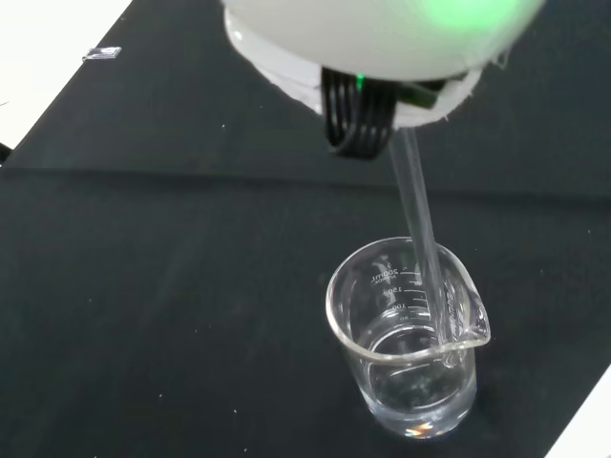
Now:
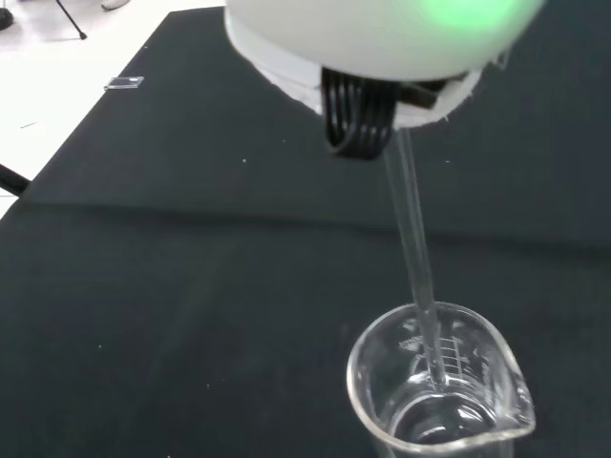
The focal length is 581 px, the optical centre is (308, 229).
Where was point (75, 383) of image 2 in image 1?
[67, 334]
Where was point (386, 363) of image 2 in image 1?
[361, 295]
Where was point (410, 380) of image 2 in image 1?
[384, 314]
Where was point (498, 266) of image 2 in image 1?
[464, 217]
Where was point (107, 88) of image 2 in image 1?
[85, 58]
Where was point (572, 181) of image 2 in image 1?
[531, 140]
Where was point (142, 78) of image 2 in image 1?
[120, 49]
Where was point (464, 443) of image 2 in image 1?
[429, 351]
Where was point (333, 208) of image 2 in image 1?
[310, 169]
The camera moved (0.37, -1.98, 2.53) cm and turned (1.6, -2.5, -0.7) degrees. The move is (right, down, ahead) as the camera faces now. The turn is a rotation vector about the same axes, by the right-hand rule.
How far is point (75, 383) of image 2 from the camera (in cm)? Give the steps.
Match in image 1: (67, 334)
Lens distortion: small
Without the rotation = (67, 334) rotated by (-1.6, 2.5, 0.7) degrees = (94, 346)
Parallax in y = 346 − 383 = -37 px
Pixels from centre = 346 − 229 = 117 px
Depth = (focal length × move down − pixels from centre × move ahead) / parallax = (581 × (-1.98) − 117 × 2.53) / (-37) = (-1150.38 − 296.01) / (-37) = -1446.39 / (-37) = 39.1 cm
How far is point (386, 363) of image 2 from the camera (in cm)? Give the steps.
Match in image 1: (361, 295)
Lens distortion: small
Without the rotation = (361, 295) rotated by (-1.6, 2.5, 0.7) degrees = (386, 313)
Parallax in y = 313 − 363 = -50 px
Pixels from centre = 313 − 229 = 84 px
Depth = (focal length × move down − pixels from centre × move ahead) / parallax = (581 × (-1.98) − 84 × 2.53) / (-50) = (-1150.38 − 212.52) / (-50) = -1362.9 / (-50) = 27.3 cm
